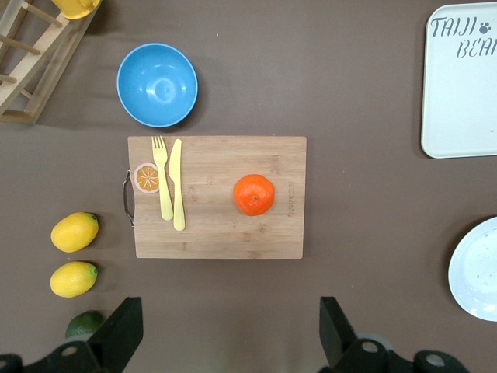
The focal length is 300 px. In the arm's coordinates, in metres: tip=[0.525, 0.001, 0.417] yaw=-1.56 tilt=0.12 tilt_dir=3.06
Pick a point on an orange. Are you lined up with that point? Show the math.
Orange: pixel (252, 190)
Spot straight below the gripper: (247, 181)
Error right in the picture ~ 0.009 m
Error up in the picture ~ -0.013 m
Picture right, in the arm's axes = (cos(yaw), sin(yaw)) = (cos(-1.56), sin(-1.56)) = (0.011, -1.000)
Picture up, in the arm's axes = (-sin(yaw), cos(yaw)) = (1.000, 0.011)
Move = error right * picture right + error up * picture up = 0.009 * (0.011, -1.000) + (-0.013) * (1.000, 0.011) = (-0.013, -0.009) m
Goal = tip + move = (0.525, 0.001) + (-0.013, -0.009) = (0.512, -0.008) m
Distance to move = sqrt((-0.013)**2 + (-0.009)**2) = 0.016 m
Lined up (within 0.02 m)? 0.016 < 0.02, so yes
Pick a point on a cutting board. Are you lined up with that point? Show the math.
Cutting board: pixel (218, 232)
Spot straight below the gripper: (247, 181)
Error right in the picture ~ -0.058 m
Error up in the picture ~ -0.107 m
Picture right, in the arm's axes = (cos(yaw), sin(yaw)) = (cos(-1.56), sin(-1.56)) = (0.011, -1.000)
Picture up, in the arm's axes = (-sin(yaw), cos(yaw)) = (1.000, 0.011)
Move = error right * picture right + error up * picture up = -0.058 * (0.011, -1.000) + (-0.107) * (1.000, 0.011) = (-0.108, 0.057) m
Goal = tip + move = (0.525, 0.001) + (-0.108, 0.057) = (0.417, 0.058) m
Distance to move = sqrt((-0.108)**2 + 0.057**2) = 0.122 m
Lined up (within 0.02 m)? 0.122 >= 0.02, so no
